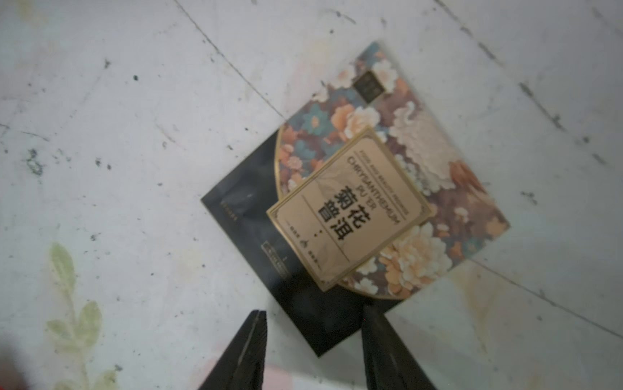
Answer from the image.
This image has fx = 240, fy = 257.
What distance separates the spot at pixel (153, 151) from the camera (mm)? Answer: Roughly 109 mm.
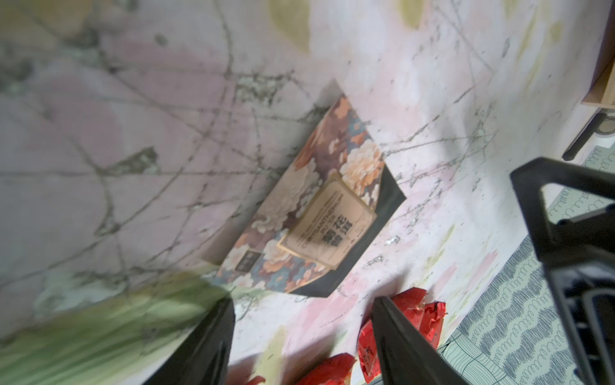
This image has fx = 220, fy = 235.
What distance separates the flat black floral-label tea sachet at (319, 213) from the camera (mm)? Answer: Roughly 99 mm.
